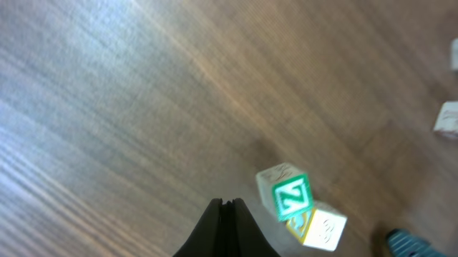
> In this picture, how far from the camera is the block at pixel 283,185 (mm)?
About 165mm from the camera.
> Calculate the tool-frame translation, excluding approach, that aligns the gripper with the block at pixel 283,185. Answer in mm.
Move the gripper 39mm right and 37mm down.
